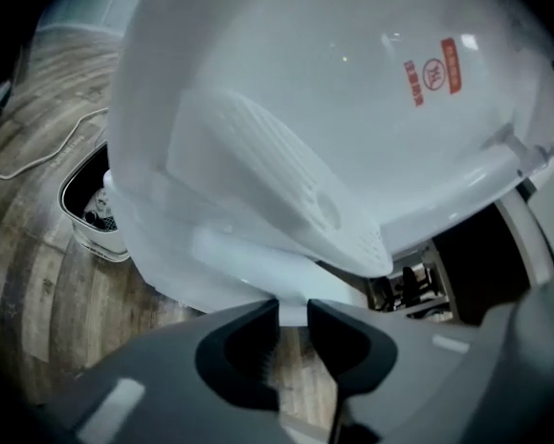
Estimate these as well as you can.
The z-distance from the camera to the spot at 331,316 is 2.7 inches.
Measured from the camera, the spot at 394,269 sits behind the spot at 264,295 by 40.6 inches.
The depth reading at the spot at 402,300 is 34.8 inches.
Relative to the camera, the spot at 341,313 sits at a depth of 2.7 inches.
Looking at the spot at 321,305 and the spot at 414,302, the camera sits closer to the spot at 321,305.
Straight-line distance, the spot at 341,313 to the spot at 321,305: 0.6 inches.
